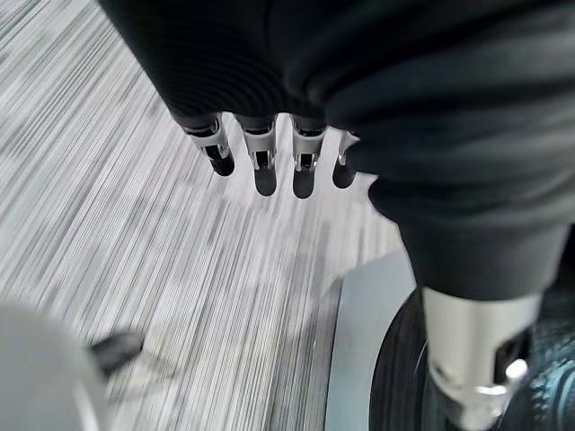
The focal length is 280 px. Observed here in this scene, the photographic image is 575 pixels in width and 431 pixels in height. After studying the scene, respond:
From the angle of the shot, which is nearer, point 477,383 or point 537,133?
point 537,133

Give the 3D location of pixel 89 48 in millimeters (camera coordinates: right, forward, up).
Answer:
(-429, 589, 384)

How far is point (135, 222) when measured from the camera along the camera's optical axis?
1.780 feet

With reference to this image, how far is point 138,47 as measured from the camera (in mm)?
66

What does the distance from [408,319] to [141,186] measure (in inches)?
21.42

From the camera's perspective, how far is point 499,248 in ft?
0.18

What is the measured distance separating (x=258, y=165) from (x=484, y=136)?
0.13 meters

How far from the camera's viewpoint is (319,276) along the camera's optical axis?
659 millimetres

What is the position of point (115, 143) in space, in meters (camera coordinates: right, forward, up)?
(-0.355, 0.563, 0.176)

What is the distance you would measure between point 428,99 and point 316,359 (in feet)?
2.06

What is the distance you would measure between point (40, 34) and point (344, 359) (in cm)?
90.3

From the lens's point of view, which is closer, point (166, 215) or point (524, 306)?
point (524, 306)

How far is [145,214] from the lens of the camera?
55.3cm

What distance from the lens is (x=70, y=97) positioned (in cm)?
55.2

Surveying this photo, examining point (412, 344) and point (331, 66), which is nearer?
point (331, 66)

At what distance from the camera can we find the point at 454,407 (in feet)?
0.27

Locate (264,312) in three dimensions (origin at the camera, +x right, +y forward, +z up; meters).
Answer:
(-0.061, 0.587, -0.170)

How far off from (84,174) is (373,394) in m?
0.64

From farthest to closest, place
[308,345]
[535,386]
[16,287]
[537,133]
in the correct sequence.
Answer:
[308,345], [16,287], [535,386], [537,133]

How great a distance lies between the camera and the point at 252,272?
0.60 m

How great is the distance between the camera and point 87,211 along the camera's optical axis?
521mm

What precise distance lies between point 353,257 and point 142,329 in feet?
1.58

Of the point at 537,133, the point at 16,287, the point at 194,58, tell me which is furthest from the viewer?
the point at 16,287
